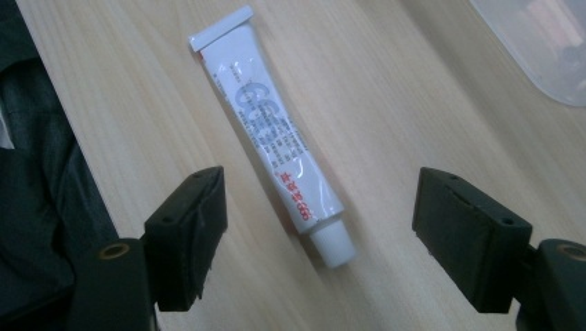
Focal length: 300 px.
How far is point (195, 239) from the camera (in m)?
0.071
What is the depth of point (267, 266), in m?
0.131
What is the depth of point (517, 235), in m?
0.064
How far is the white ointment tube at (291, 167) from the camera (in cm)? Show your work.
True size ≈ 12.5 cm
Edge pixels: (218, 21), (340, 264)
Apparent size = √((340 - 218)² + (264 - 21)²) = 272 px
Distance = focal length · true size / apparent size = 300 · 12.5 / 272 = 13.8 cm
